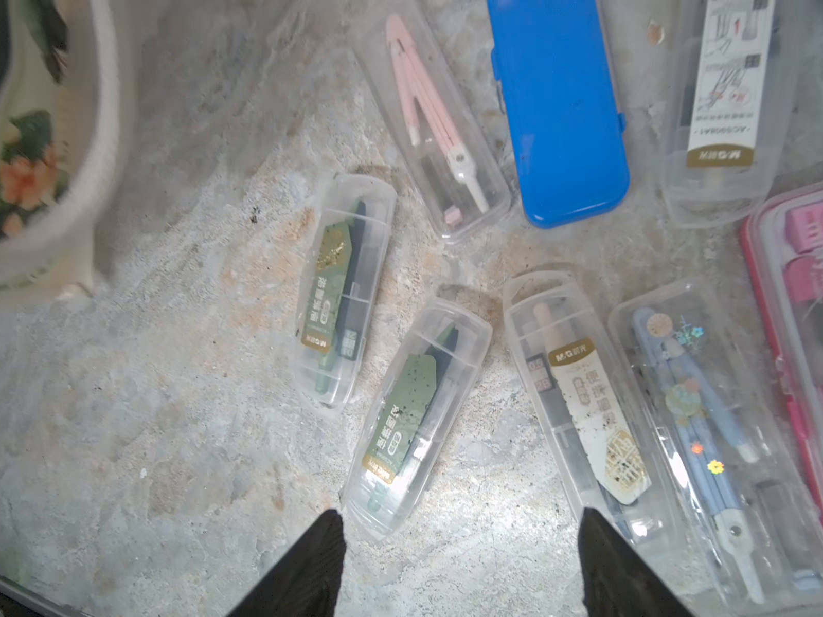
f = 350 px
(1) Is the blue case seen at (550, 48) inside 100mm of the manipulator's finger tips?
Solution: nope
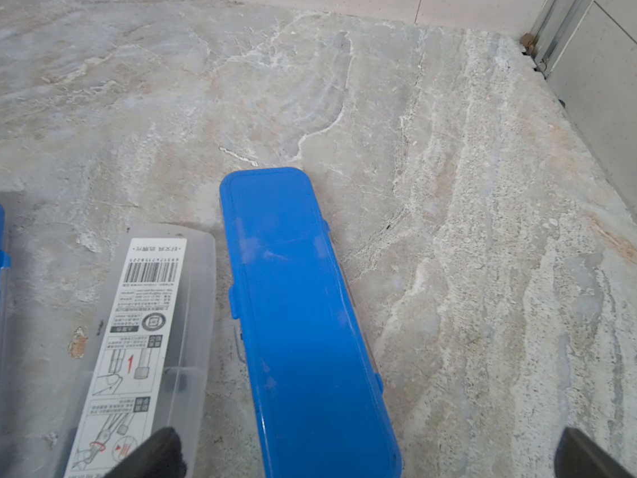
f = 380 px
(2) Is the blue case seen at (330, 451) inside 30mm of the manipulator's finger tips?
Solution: nope
